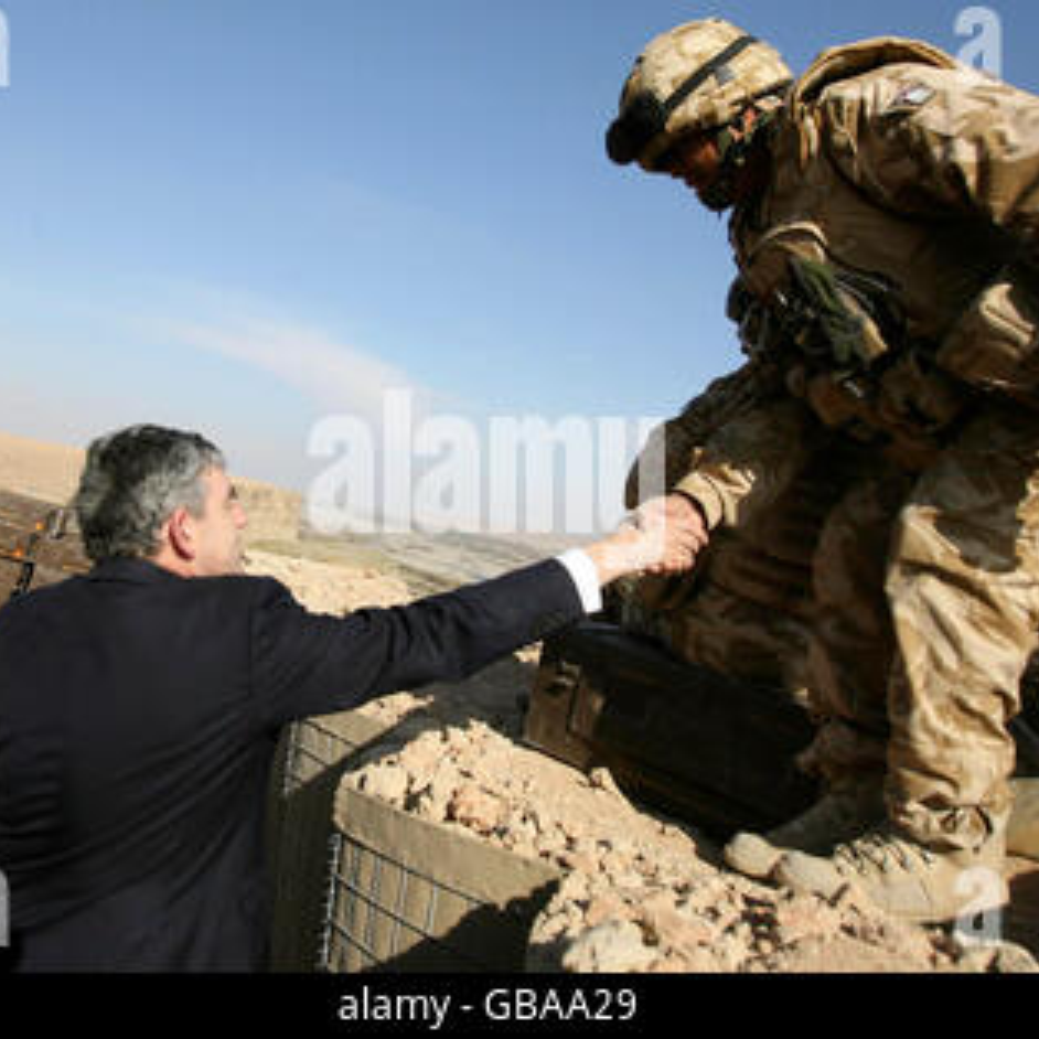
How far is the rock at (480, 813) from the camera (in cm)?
244.3
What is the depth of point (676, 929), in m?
1.734
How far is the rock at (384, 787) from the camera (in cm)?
268.2
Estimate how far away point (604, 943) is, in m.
1.616
